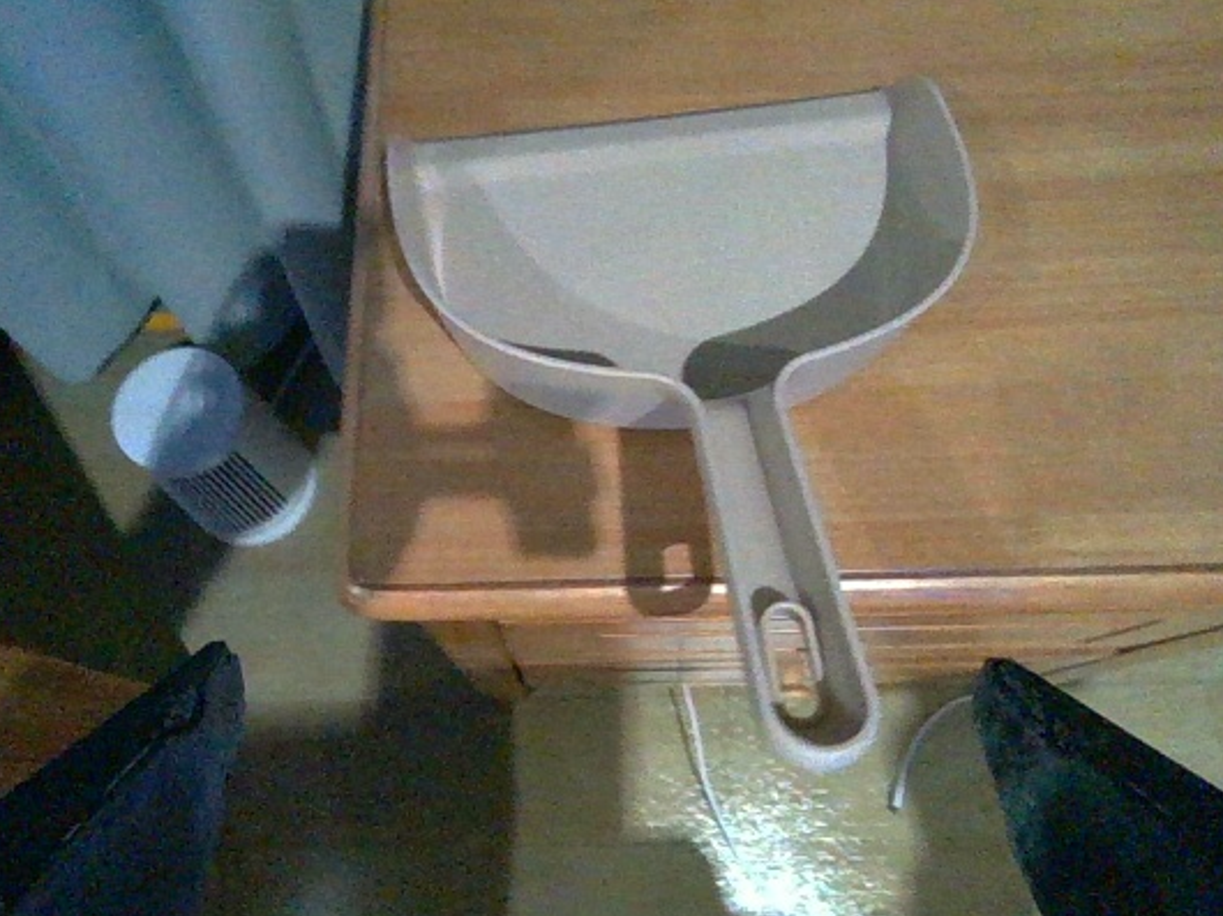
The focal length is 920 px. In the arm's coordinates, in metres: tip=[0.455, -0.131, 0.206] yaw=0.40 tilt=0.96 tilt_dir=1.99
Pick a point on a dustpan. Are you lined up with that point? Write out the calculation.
Dustpan: pixel (688, 248)
Spot straight below the gripper: (540, 889)
Gap right in the picture ≈ 0.058 m
Gap up in the picture ≈ 0.240 m
Picture right, in the arm's axes = (cos(yaw), sin(yaw)) = (cos(0.40), sin(0.40)) = (0.921, 0.389)
Picture up, in the arm's axes = (-sin(yaw), cos(yaw)) = (-0.389, 0.921)
Move = gap right × picture right + gap up × picture up = 0.058 × (0.921, 0.389) + 0.240 × (-0.389, 0.921) = (-0.040, 0.244) m
Target = tip + move = (0.455, -0.131) + (-0.040, 0.244) = (0.415, 0.113) m
Distance to move = √((-0.040)² + 0.244²) = 0.247 m
Lined up (within 0.02 m)? 0.247 ≥ 0.02, so no
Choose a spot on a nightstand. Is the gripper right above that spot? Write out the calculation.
Nightstand: pixel (1081, 227)
Spot straight below the gripper: (540, 889)
Gap right in the picture ≈ 0.222 m
Gap up in the picture ≈ 0.243 m
Picture right, in the arm's axes = (cos(yaw), sin(yaw)) = (cos(0.40), sin(0.40)) = (0.921, 0.389)
Picture up, in the arm's axes = (-sin(yaw), cos(yaw)) = (-0.389, 0.921)
Move = gap right × picture right + gap up × picture up = 0.222 × (0.921, 0.389) + 0.243 × (-0.389, 0.921) = (0.110, 0.310) m
Target = tip + move = (0.455, -0.131) + (0.110, 0.310) = (0.565, 0.179) m
Distance to move = √(0.110² + 0.310²) = 0.329 m
Lined up (within 0.02 m)? 0.329 ≥ 0.02, so no
